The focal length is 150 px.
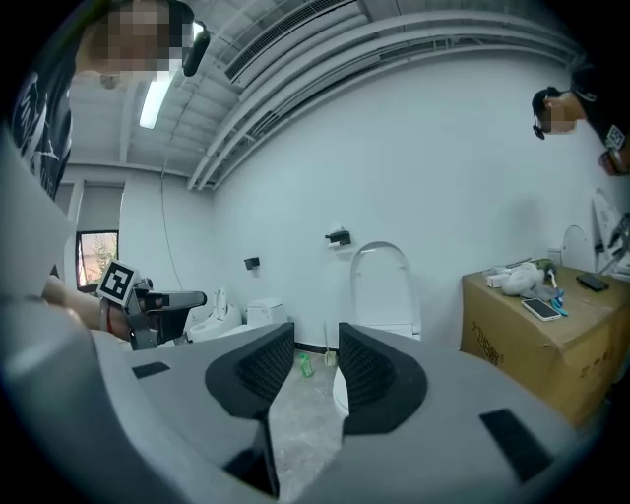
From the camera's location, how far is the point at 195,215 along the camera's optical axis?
2.044 m

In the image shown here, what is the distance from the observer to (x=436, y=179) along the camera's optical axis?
0.770 m

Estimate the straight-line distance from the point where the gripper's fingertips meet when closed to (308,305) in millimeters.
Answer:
1319

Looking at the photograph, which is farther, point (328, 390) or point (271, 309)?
point (271, 309)

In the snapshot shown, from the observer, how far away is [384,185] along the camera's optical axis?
0.958 metres

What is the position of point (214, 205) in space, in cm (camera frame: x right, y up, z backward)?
(-183.2, 84.4, -232.9)

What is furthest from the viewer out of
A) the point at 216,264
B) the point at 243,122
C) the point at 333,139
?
the point at 216,264

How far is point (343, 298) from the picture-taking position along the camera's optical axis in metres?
1.166

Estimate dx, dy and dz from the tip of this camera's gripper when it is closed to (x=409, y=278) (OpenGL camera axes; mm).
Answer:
(507, -86, -601)

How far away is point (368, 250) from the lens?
0.871m

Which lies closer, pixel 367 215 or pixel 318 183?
pixel 367 215

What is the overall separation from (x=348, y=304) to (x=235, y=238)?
1.705 meters

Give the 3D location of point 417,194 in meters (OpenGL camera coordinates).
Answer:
(0.684, 0.385, -0.847)

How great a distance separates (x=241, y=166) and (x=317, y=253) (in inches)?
68.69

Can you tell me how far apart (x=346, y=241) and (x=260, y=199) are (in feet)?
3.811

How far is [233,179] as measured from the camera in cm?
195.3

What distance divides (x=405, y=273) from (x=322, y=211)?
0.795m

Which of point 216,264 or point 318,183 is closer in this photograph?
point 318,183

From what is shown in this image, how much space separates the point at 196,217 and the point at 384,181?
2.703 m

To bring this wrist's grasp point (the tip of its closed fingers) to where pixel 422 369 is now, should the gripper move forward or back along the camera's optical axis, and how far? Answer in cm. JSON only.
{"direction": "back", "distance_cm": 6.1}

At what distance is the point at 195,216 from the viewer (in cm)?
204.1

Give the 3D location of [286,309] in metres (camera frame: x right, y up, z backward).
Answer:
(-0.300, -0.607, -1.493)

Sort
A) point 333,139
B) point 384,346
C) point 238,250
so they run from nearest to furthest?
point 384,346 < point 333,139 < point 238,250

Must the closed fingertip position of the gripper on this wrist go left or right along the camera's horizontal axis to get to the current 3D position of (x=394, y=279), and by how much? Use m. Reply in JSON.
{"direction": "right", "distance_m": 0.445}

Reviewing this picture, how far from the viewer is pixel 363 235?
1060 millimetres

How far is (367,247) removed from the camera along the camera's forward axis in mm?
864

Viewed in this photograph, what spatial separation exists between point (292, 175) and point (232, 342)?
154.2 cm
